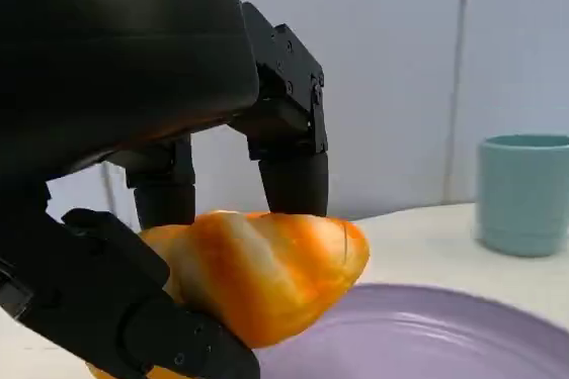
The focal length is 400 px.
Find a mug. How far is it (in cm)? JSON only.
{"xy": [527, 194], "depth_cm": 32.2}
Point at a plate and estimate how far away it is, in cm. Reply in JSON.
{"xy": [421, 378], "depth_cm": 20.8}
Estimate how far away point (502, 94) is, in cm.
43.6
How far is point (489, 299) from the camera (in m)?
0.233
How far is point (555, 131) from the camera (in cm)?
45.5
